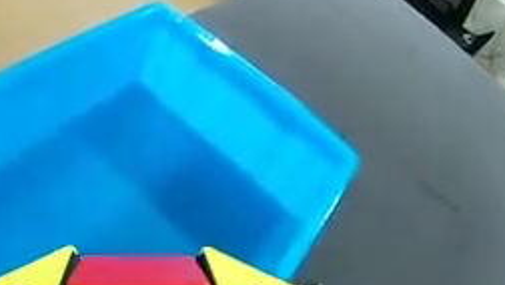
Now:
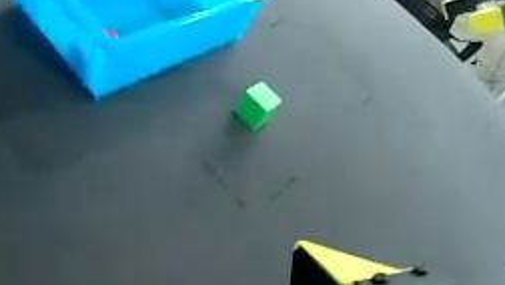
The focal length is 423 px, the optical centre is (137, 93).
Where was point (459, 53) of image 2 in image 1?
[471, 46]
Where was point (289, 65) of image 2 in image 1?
[368, 235]
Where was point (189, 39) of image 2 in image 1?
out of view
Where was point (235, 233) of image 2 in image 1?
out of view
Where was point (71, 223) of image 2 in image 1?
out of view
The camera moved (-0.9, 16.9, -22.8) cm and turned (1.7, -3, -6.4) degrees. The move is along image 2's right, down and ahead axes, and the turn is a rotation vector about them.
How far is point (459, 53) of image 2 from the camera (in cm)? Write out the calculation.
Same point in image 1: (471, 46)
Lens distortion: too large to triangulate
Depth ≈ 144.4 cm
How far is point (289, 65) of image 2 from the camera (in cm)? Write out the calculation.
Same point in image 1: (368, 235)
Lens distortion: too large to triangulate
Depth ≈ 48.8 cm
